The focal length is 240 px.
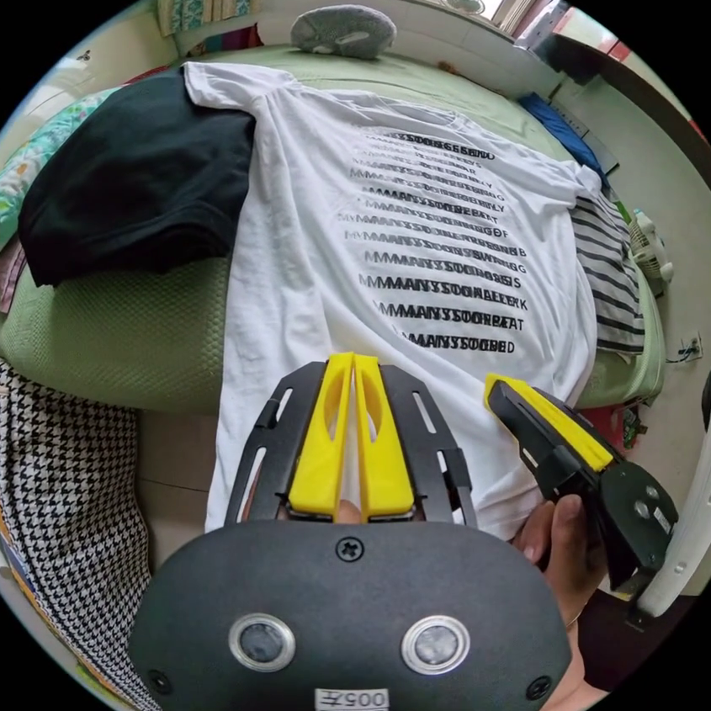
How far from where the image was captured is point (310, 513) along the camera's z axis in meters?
0.06

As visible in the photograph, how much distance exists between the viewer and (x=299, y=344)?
0.24 metres

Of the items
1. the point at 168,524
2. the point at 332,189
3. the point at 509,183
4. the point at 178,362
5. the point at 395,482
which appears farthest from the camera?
the point at 168,524

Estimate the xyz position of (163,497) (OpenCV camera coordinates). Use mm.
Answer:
(-756, 542, 628)

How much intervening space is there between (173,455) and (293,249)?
0.89 metres

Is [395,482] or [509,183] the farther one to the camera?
[509,183]

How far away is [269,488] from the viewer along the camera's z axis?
62mm

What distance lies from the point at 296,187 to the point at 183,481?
0.98 meters

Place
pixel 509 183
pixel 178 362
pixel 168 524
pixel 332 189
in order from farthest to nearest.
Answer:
pixel 168 524
pixel 509 183
pixel 332 189
pixel 178 362

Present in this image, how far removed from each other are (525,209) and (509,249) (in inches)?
5.25

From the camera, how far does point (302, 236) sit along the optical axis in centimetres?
25.6

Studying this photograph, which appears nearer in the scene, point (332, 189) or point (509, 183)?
point (332, 189)

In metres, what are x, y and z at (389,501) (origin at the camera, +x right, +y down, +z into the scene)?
(0.010, 0.043, 0.061)

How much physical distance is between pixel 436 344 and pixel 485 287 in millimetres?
115

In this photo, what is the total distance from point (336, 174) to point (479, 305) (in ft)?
0.92

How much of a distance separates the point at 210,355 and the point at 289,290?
120 mm

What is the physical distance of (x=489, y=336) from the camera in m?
0.28

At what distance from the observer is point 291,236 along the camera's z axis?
251mm

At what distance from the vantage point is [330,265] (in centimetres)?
25.8

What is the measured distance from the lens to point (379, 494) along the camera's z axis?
0.06m

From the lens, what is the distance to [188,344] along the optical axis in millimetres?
246

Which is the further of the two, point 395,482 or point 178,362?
point 178,362

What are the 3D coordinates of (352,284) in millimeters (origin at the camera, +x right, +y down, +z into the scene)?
(-4, -78, 255)
